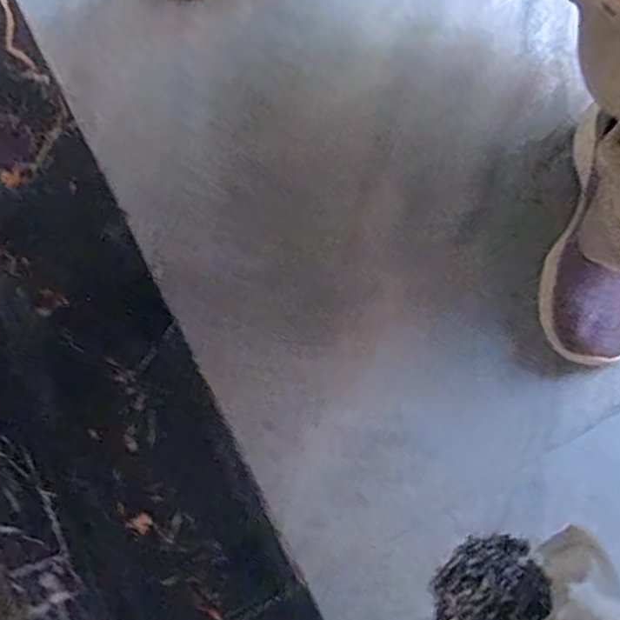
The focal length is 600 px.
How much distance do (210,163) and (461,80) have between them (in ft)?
0.832

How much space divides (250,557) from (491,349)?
0.264 m

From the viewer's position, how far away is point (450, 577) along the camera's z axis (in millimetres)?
256

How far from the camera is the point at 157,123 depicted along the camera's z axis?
1.892 ft

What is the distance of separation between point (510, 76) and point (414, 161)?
130 mm

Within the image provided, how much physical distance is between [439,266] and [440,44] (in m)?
0.232

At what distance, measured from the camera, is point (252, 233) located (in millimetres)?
548

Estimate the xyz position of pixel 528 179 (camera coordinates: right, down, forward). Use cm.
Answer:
(19.9, -11.8, 56.0)

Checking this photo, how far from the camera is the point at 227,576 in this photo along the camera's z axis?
46.5cm

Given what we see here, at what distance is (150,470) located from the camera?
48.6cm

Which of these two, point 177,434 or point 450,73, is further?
point 450,73

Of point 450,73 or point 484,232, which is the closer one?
point 484,232

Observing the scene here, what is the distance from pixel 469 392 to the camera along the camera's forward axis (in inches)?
19.84

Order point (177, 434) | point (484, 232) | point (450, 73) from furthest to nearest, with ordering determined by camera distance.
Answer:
1. point (450, 73)
2. point (484, 232)
3. point (177, 434)

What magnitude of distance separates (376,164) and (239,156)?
0.127m

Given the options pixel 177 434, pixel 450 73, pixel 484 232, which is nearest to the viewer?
pixel 177 434

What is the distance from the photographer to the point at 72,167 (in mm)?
565

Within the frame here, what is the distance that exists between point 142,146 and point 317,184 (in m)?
0.168

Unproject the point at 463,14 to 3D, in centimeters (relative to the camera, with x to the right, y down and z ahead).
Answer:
(15.1, -29.2, 61.8)

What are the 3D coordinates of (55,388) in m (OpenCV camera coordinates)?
(-0.217, 0.067, 0.505)

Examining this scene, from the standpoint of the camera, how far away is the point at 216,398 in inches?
19.73

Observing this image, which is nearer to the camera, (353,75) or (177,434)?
(177,434)

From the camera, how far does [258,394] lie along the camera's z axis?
0.501m
